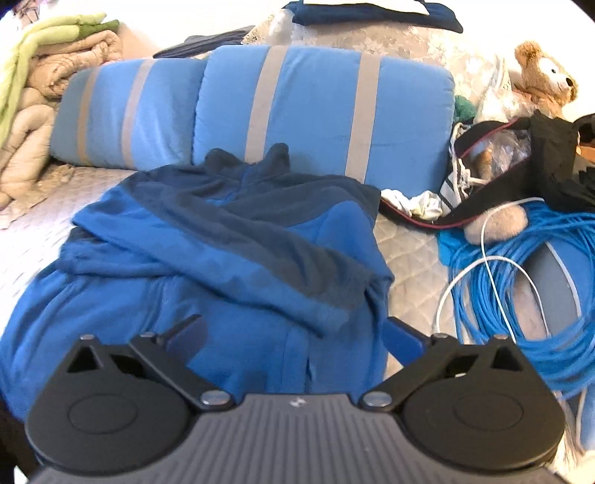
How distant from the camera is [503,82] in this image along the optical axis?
41.3cm

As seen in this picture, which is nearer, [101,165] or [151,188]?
[151,188]

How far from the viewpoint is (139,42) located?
2.466 ft

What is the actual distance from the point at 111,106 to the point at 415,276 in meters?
0.860

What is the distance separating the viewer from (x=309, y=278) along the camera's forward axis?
1.027 ft

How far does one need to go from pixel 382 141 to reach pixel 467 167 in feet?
0.600

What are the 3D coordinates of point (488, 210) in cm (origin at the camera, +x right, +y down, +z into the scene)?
(34.0, -7.5, 40.6)

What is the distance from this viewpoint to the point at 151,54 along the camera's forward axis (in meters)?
0.781

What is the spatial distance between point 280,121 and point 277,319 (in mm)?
435

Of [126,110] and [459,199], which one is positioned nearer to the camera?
[459,199]

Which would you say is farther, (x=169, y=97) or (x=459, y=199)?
(x=169, y=97)

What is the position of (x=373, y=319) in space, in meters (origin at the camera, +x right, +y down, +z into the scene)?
(0.090, 0.079, 0.312)

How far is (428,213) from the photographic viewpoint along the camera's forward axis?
1.637 feet

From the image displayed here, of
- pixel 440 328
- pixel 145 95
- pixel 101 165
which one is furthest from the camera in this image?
pixel 101 165

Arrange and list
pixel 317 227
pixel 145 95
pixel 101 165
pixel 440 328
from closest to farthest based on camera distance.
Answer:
pixel 440 328 → pixel 317 227 → pixel 145 95 → pixel 101 165

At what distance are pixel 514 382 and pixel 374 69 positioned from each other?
601mm

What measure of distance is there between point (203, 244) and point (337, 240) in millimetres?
179

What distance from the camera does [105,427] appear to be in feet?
0.124

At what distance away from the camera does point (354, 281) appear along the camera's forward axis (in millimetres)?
316

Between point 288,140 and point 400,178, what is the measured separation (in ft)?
0.808

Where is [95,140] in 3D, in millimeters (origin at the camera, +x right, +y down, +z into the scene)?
(-603, -333, 610)

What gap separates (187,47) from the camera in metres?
0.583

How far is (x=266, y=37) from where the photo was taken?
21.86 inches
